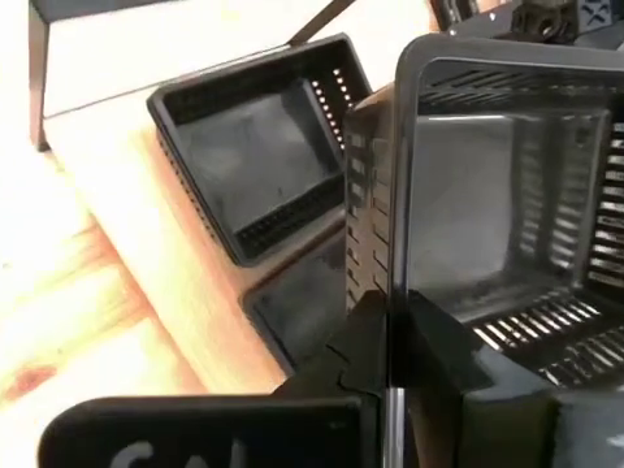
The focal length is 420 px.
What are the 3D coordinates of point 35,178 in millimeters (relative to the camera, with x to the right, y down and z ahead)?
(-185, -37, 299)

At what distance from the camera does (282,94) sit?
35.0cm

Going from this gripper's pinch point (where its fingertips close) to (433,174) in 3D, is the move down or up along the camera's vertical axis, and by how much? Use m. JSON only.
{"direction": "up", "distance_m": 0.045}

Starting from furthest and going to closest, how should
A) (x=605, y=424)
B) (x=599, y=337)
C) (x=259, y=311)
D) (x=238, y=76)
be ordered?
(x=259, y=311), (x=238, y=76), (x=599, y=337), (x=605, y=424)

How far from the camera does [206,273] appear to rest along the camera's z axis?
32.1cm

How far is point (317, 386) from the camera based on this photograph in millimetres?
60

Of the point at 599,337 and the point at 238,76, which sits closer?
the point at 599,337

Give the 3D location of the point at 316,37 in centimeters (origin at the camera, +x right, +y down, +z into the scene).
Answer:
(0.6, -20.3, 43.6)

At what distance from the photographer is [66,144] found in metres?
0.277

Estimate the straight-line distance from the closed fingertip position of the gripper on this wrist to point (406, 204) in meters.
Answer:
0.032

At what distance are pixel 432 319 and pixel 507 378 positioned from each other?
25 millimetres

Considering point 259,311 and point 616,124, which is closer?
point 616,124

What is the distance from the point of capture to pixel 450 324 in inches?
3.23

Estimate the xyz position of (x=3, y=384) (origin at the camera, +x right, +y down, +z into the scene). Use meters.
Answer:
(-0.195, 0.096, 0.283)

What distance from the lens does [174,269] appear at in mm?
310

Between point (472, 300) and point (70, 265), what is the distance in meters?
0.269

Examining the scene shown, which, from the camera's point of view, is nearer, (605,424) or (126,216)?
(605,424)

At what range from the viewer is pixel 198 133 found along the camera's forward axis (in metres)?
0.314

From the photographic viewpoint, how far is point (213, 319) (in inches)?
12.72

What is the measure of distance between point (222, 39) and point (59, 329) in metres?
0.270

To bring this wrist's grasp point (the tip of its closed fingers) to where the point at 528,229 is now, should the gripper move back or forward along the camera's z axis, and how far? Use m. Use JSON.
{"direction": "forward", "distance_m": 0.078}

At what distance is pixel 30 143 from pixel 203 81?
135mm

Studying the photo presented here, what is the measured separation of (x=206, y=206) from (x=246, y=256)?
4.0 centimetres

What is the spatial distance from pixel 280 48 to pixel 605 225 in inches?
13.13

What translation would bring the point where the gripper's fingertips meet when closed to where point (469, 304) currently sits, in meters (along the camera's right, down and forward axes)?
(0.051, 0.011, 0.074)

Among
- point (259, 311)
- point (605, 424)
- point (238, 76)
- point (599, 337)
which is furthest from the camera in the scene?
point (259, 311)

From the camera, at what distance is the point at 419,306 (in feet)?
0.304
